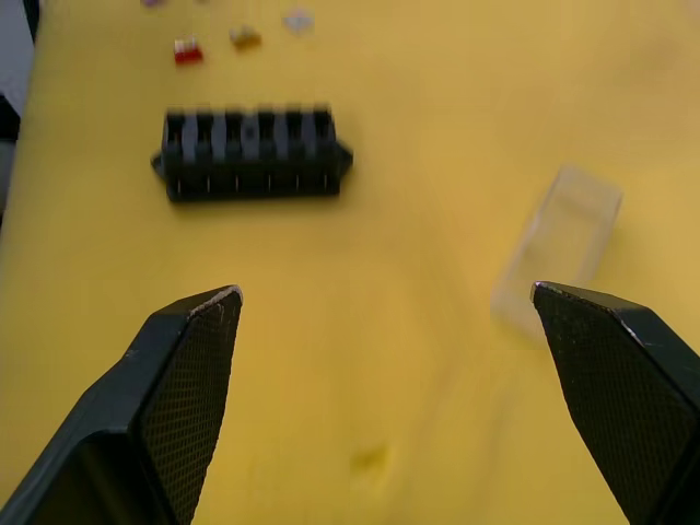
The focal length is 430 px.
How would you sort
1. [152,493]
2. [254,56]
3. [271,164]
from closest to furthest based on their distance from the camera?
[152,493] < [271,164] < [254,56]

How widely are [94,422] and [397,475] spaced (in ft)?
0.473

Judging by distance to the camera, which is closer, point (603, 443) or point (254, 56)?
point (603, 443)

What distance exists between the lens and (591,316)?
0.080m

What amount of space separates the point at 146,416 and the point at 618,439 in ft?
0.248

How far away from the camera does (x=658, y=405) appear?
6.2cm

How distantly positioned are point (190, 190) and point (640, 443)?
0.691 feet

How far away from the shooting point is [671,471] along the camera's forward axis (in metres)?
0.060

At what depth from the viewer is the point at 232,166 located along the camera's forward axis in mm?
209

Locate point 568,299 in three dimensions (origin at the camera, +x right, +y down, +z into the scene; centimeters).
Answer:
(4.6, 0.8, 8.9)

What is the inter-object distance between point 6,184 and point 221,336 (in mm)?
224

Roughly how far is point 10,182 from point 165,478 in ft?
0.808

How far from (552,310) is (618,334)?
25 millimetres

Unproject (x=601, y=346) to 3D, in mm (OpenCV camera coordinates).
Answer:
(46, 15, 76)

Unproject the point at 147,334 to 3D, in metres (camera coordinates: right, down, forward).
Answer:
(-0.033, 0.012, 0.069)

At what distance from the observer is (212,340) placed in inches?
3.22

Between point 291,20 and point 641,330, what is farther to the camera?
point 291,20

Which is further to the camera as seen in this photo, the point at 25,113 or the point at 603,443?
the point at 25,113

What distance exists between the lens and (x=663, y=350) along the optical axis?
0.065 meters

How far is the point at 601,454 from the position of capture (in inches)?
3.02

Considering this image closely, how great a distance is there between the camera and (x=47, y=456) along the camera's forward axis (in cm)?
5.3

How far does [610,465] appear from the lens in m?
0.074

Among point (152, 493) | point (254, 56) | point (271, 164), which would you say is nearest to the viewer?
point (152, 493)
